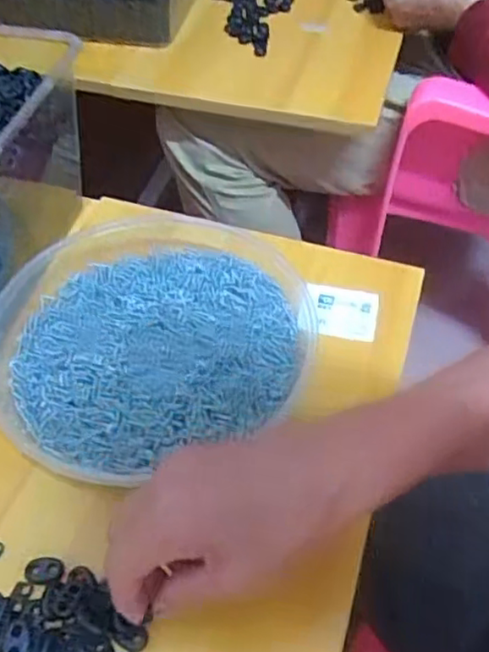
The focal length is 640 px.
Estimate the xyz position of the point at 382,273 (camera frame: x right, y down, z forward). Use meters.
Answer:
(0.115, -0.044, 0.532)

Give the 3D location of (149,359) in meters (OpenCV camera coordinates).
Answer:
(-0.066, 0.023, 0.450)

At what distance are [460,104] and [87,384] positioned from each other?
0.511m

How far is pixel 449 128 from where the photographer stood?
712 millimetres

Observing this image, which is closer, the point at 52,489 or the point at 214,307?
the point at 52,489

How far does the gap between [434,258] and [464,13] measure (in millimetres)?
545

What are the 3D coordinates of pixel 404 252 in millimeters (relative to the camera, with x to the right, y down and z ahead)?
(298, -136, 1192)

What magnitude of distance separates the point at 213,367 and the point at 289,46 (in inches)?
19.36

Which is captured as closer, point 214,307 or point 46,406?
point 46,406

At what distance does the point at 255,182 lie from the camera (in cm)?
82.4

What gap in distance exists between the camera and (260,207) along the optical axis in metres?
0.844

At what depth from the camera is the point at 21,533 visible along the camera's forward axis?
1.290 ft

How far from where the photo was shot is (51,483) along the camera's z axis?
1.331 ft

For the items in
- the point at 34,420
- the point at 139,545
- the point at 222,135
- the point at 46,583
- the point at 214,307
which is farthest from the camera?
the point at 222,135

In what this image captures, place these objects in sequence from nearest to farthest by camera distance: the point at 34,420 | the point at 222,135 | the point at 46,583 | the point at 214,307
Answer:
the point at 46,583 < the point at 34,420 < the point at 214,307 < the point at 222,135

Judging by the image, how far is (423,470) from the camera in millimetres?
321

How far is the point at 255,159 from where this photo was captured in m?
0.794

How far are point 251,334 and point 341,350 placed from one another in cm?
7.3

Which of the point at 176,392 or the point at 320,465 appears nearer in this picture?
the point at 320,465

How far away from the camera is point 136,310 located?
0.483 metres

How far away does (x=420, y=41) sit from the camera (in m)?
0.798

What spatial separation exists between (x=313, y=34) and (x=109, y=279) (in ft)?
1.493

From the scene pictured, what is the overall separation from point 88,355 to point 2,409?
0.068 meters
